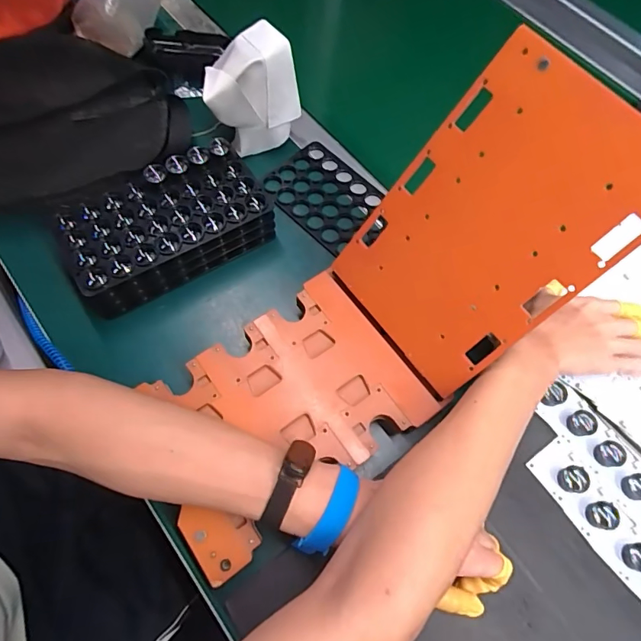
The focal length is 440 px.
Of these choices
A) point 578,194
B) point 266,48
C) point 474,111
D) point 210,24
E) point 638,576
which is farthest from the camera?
point 210,24

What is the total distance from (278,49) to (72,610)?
0.630 meters

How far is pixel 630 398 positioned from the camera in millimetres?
432

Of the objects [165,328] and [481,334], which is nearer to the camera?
[481,334]

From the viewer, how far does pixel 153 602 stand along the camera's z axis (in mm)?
502

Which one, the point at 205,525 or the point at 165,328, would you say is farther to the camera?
the point at 165,328

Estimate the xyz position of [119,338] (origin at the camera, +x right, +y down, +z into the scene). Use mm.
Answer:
(-201, 18, 444)

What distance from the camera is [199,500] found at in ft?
1.041

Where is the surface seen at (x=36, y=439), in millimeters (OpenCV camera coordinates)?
(-193, 81, 301)

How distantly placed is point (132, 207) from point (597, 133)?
15.40 inches

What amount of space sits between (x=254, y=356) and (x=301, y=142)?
0.292 m

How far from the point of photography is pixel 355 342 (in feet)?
1.350

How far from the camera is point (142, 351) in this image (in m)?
0.440

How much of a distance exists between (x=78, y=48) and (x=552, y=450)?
0.668 m

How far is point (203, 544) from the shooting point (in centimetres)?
33.8

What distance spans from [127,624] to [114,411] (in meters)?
0.326

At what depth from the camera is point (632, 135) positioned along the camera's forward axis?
0.275 metres

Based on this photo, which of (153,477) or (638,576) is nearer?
(153,477)

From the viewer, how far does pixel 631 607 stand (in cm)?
35.8

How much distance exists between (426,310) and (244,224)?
196 millimetres

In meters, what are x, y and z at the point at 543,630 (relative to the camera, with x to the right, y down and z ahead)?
(0.177, 0.246, 0.351)

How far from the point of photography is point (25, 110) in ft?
1.608

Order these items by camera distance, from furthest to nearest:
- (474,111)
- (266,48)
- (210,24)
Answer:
(210,24)
(266,48)
(474,111)
